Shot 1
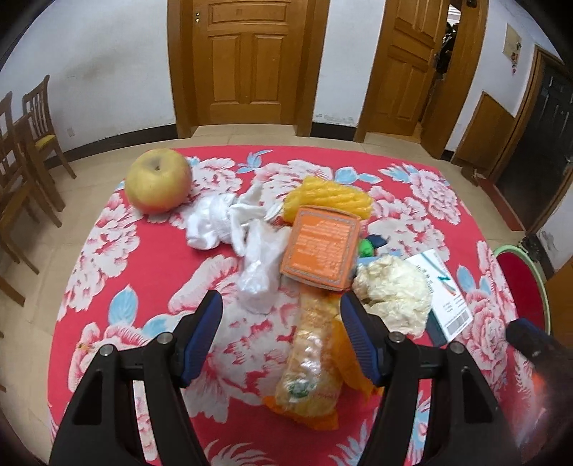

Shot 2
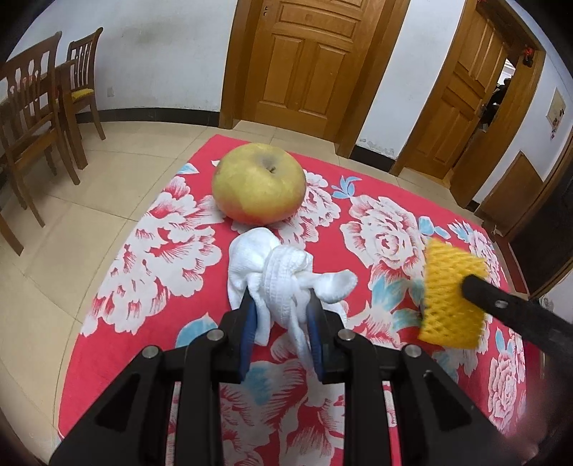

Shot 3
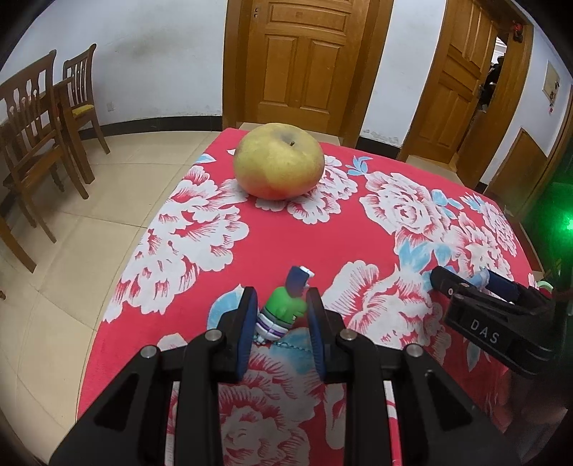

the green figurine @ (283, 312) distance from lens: 4.6 in.
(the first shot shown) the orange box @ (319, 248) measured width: 1.8 in.
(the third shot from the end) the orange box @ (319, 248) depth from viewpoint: 5.4 in.
